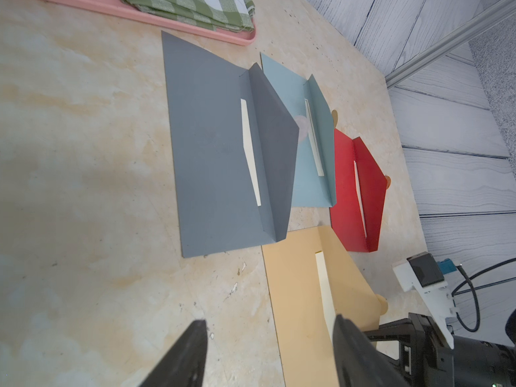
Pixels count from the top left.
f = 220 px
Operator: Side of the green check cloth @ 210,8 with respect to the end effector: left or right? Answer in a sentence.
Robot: The side of the gripper that the green check cloth @ 210,8 is on is the left.
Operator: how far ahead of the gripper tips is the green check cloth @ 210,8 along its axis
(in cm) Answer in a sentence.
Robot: Along the tool axis, the green check cloth @ 210,8 sits beyond the tool tip by 26.9 cm.
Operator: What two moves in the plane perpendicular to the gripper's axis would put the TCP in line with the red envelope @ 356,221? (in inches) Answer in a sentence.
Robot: The sideways and vertical offset from the gripper's axis to the red envelope @ 356,221 is 6.5 in right and 5.0 in down.
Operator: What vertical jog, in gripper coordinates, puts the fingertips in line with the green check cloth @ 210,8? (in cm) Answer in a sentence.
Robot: The gripper's vertical error to the green check cloth @ 210,8, expressed in its own frame, is 15.8 cm up.
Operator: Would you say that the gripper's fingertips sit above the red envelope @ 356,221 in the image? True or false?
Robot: False.
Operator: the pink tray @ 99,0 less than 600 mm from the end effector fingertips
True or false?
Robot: True
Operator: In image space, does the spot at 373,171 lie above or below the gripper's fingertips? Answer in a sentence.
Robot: The spot at 373,171 appears above the gripper's fingertips in the image.
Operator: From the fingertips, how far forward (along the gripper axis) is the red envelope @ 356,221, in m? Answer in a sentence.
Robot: Measured along the approach axis, the fingertips are short of the red envelope @ 356,221 by 0.280 m.
